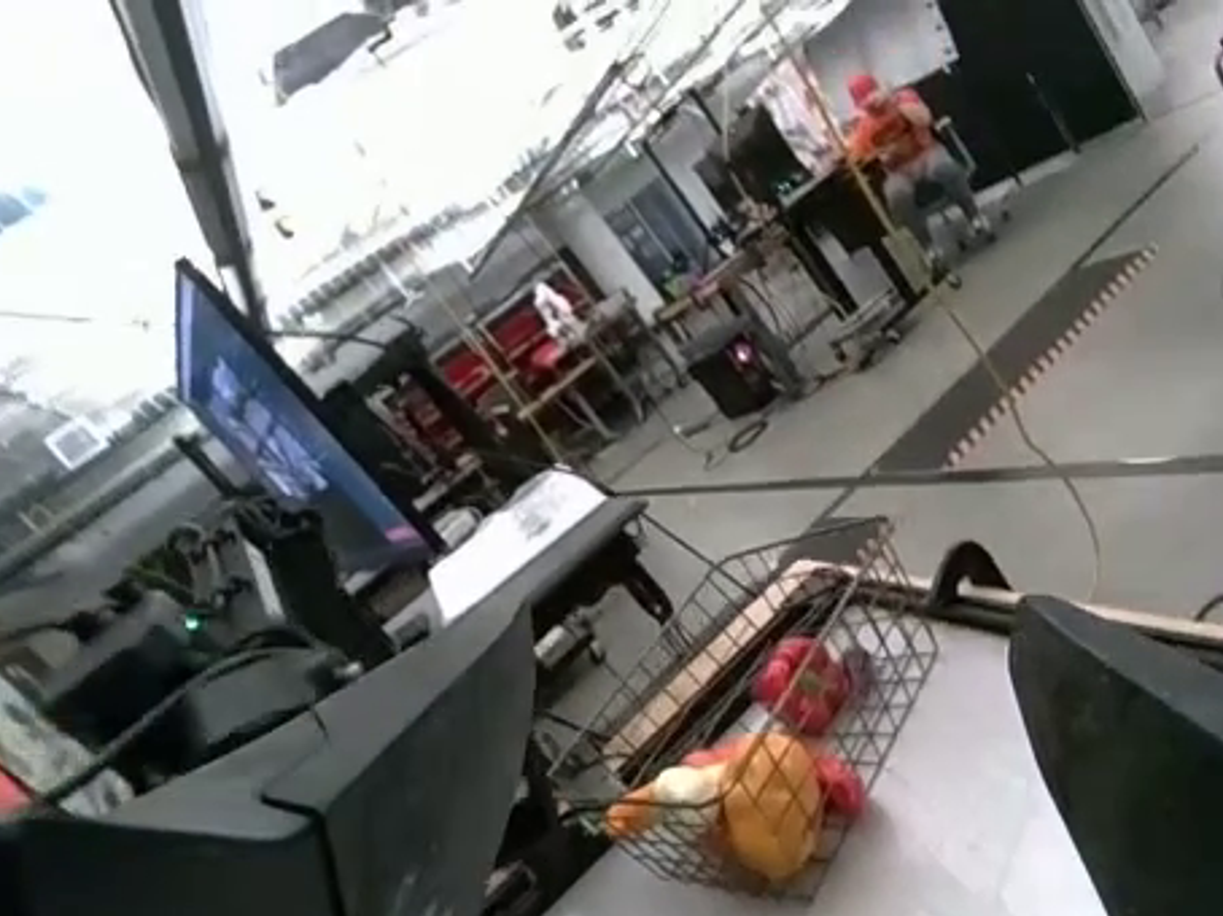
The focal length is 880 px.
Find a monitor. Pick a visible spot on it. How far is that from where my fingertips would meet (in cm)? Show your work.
Where the fingertips would meet: at (776, 639), depth ≈ 10.9 cm
Monitor: at (262, 405), depth ≈ 118.4 cm
Ahead = object depth - fingertip depth = 118.4 - 10.9 = 107.5 cm
Right of the fingertips ≈ -59.4 cm
Down from the fingertips ≈ -13.3 cm
Straight-line distance = √(ahead² + right² + down²) = √(107.5² + (-59.4)² + (-13.3)²) = 123.5 cm
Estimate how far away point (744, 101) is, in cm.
535.4
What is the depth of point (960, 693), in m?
0.66
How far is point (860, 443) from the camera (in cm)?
423.8
